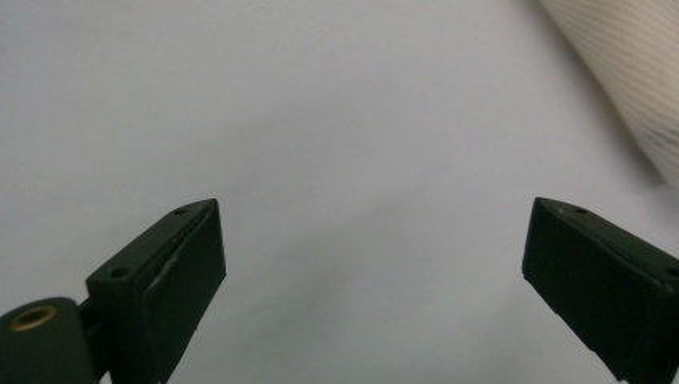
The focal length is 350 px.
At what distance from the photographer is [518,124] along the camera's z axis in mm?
199

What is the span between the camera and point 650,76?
181mm

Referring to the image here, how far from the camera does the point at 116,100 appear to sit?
0.177 meters

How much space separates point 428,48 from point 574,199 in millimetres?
121

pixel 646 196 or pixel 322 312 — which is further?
pixel 646 196

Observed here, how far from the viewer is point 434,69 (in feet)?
0.692

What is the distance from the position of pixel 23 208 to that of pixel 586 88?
309mm

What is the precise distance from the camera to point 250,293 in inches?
5.66

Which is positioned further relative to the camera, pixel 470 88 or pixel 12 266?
pixel 470 88

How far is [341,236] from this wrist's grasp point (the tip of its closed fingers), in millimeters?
48

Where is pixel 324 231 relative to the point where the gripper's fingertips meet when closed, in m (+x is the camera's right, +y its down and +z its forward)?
(-0.017, 0.010, 0.045)

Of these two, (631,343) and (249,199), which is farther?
(249,199)

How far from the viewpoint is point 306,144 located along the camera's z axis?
0.177 m

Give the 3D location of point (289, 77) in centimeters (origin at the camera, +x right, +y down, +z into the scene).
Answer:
(-2.9, -6.5, 19.6)

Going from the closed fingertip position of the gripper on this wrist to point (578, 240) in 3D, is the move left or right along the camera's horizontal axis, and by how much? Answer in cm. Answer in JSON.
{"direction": "right", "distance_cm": 4.3}

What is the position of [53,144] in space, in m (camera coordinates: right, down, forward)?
(-0.135, -0.022, 0.162)

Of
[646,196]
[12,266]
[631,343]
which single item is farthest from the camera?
[646,196]

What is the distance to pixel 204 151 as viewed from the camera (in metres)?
0.170

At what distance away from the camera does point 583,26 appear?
204 mm

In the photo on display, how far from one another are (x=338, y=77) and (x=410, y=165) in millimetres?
67

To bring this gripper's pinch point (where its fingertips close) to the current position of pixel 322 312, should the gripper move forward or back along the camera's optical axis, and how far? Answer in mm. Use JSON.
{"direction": "forward", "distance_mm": 29}

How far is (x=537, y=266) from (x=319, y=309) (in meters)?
0.086

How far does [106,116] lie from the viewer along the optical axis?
0.173 meters

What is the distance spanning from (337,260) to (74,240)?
0.110 metres

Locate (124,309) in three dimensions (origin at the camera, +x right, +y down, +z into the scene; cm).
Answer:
(-3.7, 2.0, 6.0)

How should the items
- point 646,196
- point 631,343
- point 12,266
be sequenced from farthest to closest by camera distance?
point 646,196 → point 12,266 → point 631,343

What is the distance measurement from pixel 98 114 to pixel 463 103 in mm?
195
